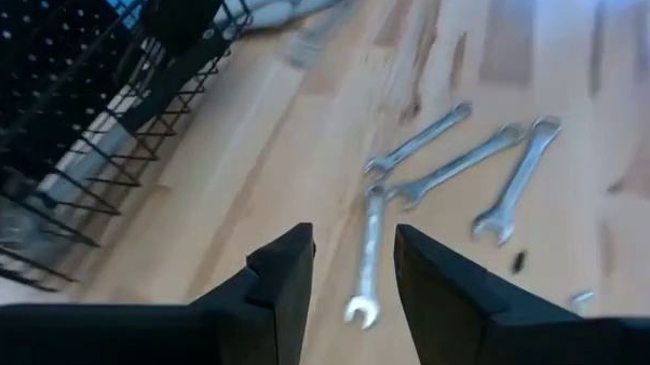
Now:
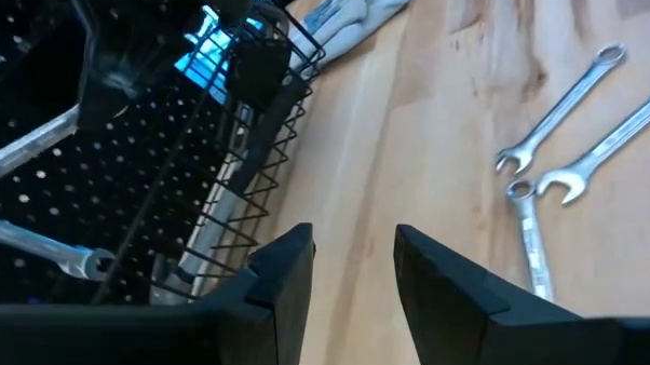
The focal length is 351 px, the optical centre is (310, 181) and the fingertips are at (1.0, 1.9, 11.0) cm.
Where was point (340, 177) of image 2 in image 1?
[237, 143]
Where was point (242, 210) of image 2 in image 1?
[130, 148]
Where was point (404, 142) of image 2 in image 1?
[301, 128]
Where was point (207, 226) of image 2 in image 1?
[88, 155]
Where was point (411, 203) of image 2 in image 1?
[293, 183]
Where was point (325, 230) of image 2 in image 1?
[212, 185]
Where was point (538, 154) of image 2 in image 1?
[395, 169]
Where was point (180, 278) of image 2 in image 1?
[44, 202]
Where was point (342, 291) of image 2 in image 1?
[214, 243]
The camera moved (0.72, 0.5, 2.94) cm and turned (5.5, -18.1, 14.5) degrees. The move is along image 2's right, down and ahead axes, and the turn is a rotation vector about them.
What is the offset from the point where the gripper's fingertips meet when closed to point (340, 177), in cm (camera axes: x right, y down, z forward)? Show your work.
Same point in image 1: (237, 143)
Lens distortion: small
Without the rotation = (237, 143) rotated by (-5.5, 18.1, -14.5) degrees = (345, 182)
Shift in x = 345 − 340 = 5 px, too small to triangulate
Depth by eye ≈ 34.4 cm
Right of the camera = (x − centre x) × depth / focal length = (340 − 310) × 34.4 / 351 = 2.9 cm
Down from the camera = (y − centre y) × depth / focal length = (177 − 181) × 34.4 / 351 = -0.4 cm
From the fingertips = (right, down, depth) − fingertips = (2.9, -0.4, 34.4) − (1.0, 1.9, 11.0) = (1.9, -2.3, 23.4) cm
If I closed now, would that point be between the fingertips? no
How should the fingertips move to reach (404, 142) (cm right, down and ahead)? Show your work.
Same point in image 1: (301, 128)
Lens distortion: small
Without the rotation = (301, 128) rotated by (-5.5, 18.1, -14.5) degrees = (404, 150)
Shift in y = 150 − 142 = 8 px, too small to triangulate
Depth by eye ≈ 31.5 cm
Right of the camera = (x − centre x) × depth / focal length = (404 − 310) × 31.5 / 351 = 8.4 cm
Down from the camera = (y − centre y) × depth / focal length = (142 − 181) × 31.5 / 351 = -3.5 cm
From the fingertips = (right, down, depth) − fingertips = (8.4, -3.5, 31.5) − (1.0, 1.9, 11.0) = (7.4, -5.4, 20.5) cm
If I closed now, would that point be between the fingertips? no
